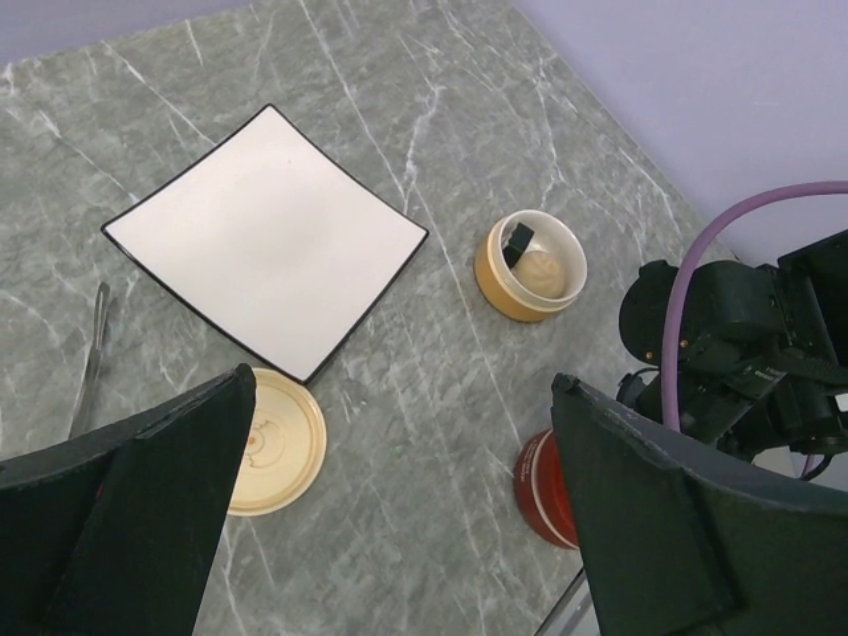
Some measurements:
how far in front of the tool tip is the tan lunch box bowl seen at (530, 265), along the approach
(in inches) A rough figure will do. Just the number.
13

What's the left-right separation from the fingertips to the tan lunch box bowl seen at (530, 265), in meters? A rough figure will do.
right: 0.12

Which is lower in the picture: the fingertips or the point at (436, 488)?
the point at (436, 488)

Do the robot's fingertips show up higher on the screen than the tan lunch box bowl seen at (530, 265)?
no

